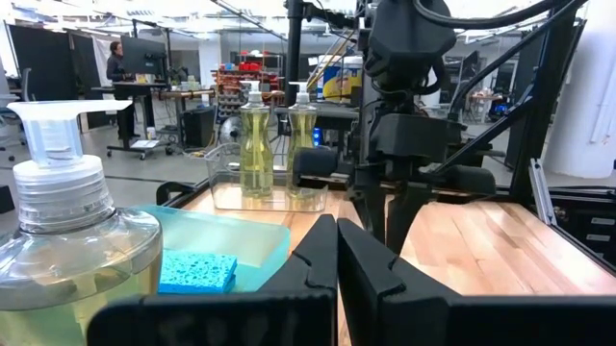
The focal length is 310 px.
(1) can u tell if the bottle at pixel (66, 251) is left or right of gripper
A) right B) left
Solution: B
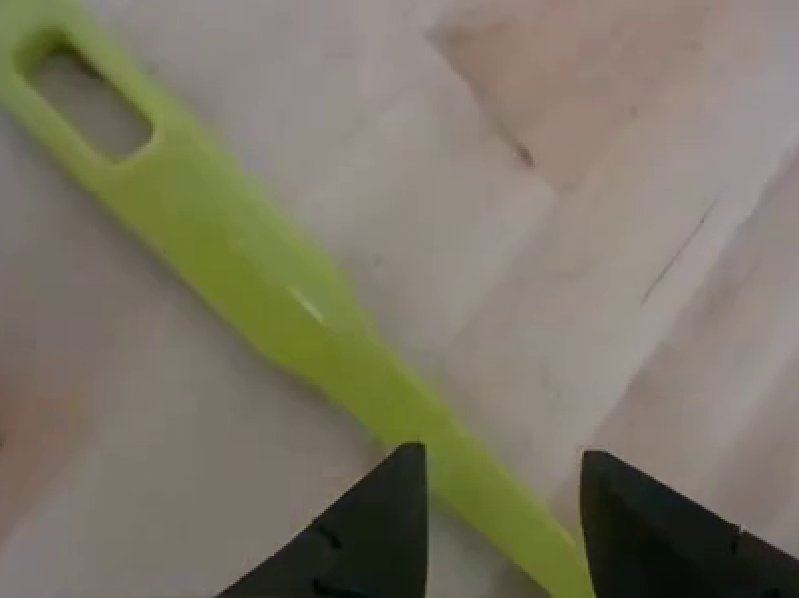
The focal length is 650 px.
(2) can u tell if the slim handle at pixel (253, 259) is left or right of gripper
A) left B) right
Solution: A
